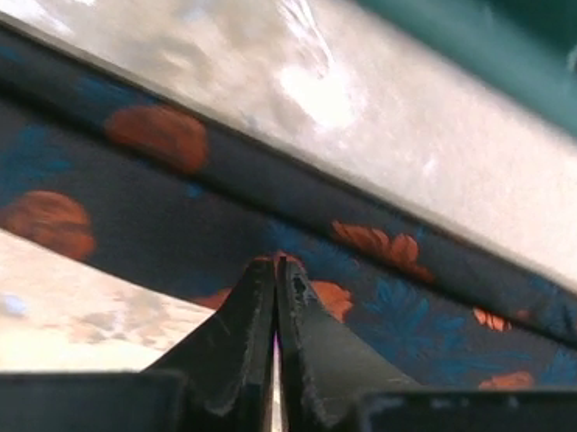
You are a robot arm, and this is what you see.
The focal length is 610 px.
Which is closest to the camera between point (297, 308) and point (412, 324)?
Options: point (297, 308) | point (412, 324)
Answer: point (297, 308)
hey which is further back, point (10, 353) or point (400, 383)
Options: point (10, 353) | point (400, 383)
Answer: point (10, 353)
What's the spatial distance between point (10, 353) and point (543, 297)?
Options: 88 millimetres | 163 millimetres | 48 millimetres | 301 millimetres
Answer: 163 millimetres
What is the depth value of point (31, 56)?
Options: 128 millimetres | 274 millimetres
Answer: 128 millimetres
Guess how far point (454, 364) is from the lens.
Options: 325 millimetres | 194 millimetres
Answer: 194 millimetres
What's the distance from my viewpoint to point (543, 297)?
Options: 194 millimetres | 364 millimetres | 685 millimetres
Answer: 194 millimetres
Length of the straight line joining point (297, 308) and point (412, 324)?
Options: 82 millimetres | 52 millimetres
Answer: 82 millimetres
